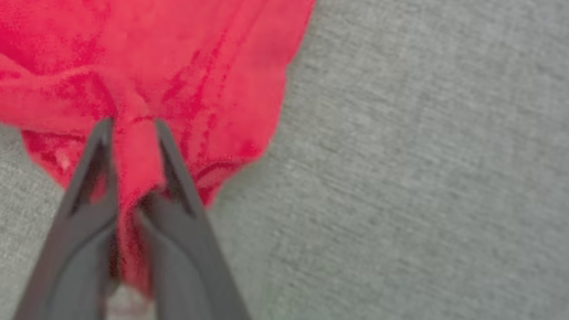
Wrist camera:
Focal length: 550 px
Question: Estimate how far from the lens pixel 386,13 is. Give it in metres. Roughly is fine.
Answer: Roughly 0.17 m.

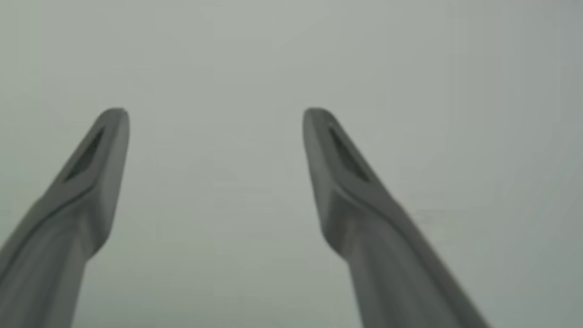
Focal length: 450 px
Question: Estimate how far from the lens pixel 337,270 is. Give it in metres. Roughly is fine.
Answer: Roughly 0.64 m.

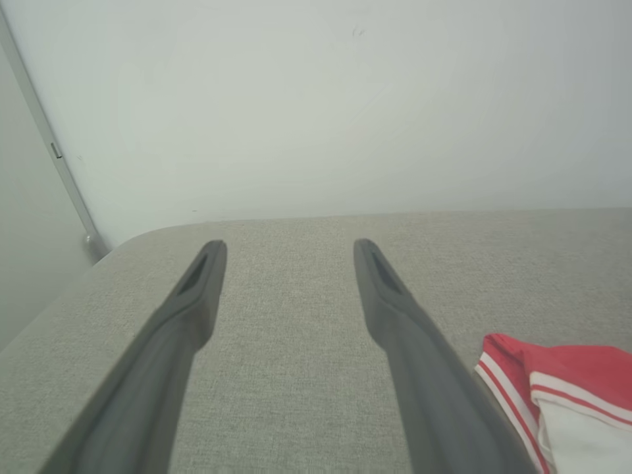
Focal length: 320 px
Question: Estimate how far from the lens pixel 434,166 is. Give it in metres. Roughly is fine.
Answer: Roughly 0.64 m.

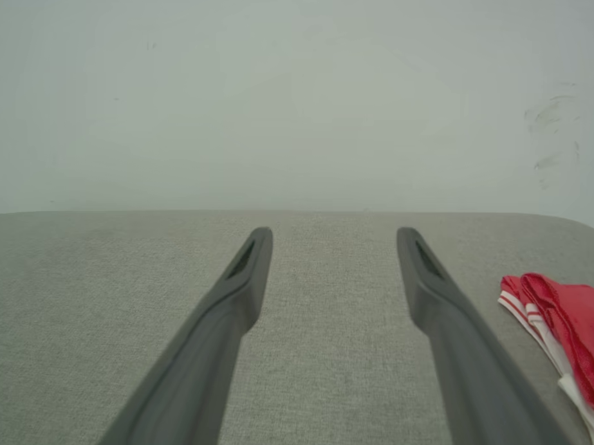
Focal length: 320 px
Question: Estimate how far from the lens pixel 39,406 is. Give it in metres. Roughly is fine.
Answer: Roughly 0.23 m.

